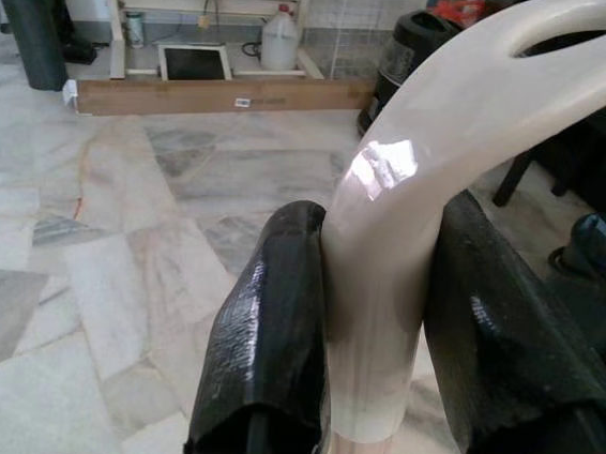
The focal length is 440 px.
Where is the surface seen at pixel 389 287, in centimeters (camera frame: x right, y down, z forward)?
(1.5, 1.0, 7.2)

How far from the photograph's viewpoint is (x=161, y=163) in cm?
128.7

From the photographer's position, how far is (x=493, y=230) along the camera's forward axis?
0.237ft

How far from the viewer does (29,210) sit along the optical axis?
108.6 centimetres

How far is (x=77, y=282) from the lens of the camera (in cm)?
95.1

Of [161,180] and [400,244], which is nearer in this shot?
[400,244]

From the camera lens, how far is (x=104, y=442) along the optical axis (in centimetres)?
73.5

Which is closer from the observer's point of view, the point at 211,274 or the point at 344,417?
the point at 344,417

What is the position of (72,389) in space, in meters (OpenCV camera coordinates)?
(-0.418, 0.294, 0.791)

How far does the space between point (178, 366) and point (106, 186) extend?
59.1 cm

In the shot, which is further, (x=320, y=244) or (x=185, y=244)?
(x=185, y=244)

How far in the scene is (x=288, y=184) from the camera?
4.225 feet

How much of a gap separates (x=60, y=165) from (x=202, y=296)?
0.62 m

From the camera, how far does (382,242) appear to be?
0.07 metres

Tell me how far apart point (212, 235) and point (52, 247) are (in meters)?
0.36

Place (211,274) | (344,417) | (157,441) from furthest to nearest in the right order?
(211,274)
(157,441)
(344,417)

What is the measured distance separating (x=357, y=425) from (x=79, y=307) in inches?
37.08

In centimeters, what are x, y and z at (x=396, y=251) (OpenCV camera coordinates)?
(1.5, 0.4, 6.7)

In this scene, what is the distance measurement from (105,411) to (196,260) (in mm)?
374

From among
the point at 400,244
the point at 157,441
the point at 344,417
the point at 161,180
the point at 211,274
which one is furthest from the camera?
the point at 161,180

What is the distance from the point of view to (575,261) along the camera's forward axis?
0.88m

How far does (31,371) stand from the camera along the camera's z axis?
0.81 meters
